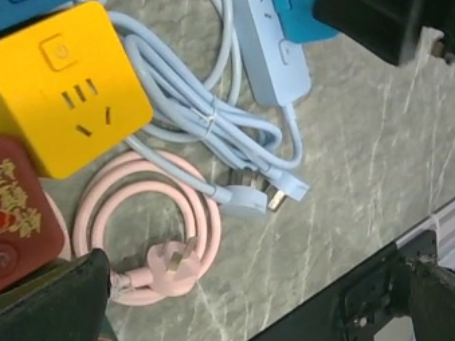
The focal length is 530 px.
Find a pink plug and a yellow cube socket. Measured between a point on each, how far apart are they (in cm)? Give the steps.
Pink plug: at (175, 263), depth ≈ 33.8 cm
Yellow cube socket: at (55, 85), depth ≈ 21.4 cm
Offset in the image plane ≈ 9.0 cm
Depth offset = 33.8 − 21.4 = 12.4 cm
Distance = √(offset in the image plane² + depth offset²) = √(9.0² + 12.4²) = 15.3 cm
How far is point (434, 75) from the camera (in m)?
0.641
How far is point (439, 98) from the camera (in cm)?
65.6
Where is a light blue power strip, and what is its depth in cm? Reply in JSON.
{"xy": [275, 65], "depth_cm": 39.5}
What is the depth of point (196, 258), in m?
0.356
